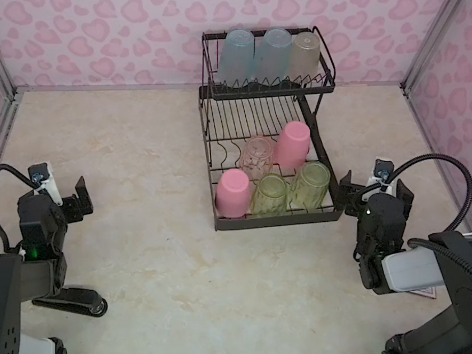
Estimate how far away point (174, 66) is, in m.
1.209
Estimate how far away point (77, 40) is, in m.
1.137
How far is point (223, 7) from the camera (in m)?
1.064
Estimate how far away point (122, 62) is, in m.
1.200
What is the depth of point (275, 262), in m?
0.896
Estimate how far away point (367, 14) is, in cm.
108.9
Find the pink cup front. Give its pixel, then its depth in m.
(234, 186), 0.876 m
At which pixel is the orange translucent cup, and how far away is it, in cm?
(258, 151), 101.7 cm
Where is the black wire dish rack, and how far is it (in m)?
(269, 149), 1.039 m
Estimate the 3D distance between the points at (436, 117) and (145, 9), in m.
0.848
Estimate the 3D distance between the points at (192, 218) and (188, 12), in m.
0.518
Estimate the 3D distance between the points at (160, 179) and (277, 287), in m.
0.363
